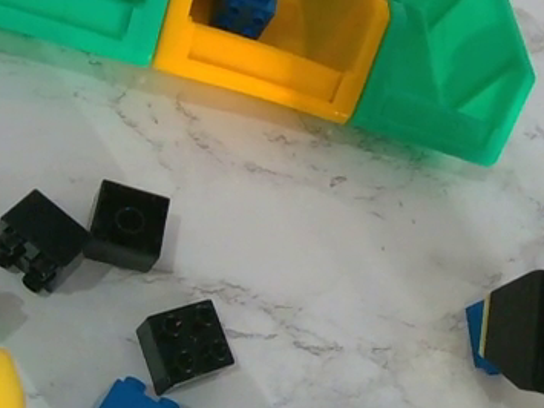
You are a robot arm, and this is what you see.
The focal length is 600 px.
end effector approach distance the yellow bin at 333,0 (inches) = 13.4
